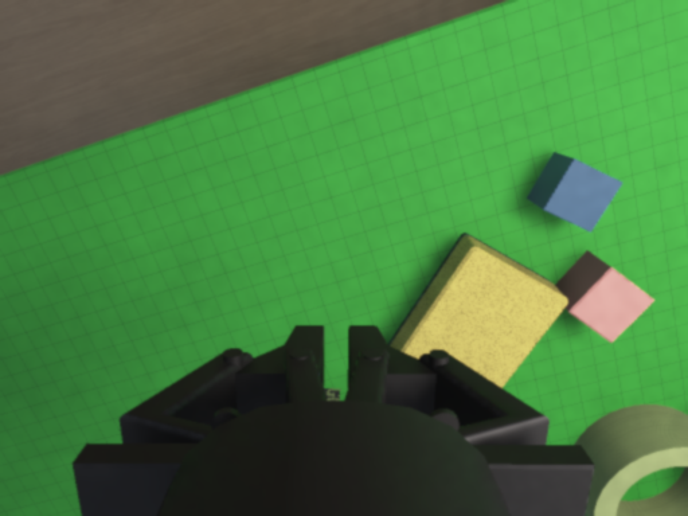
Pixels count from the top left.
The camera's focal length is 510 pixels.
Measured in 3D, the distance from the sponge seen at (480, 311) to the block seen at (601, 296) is 74 mm.
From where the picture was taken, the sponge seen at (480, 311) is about 321 mm away.
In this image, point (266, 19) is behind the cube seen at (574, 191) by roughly 641 mm.
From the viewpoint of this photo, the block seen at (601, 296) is 313 mm away.
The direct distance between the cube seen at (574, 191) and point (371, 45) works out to 746 mm.
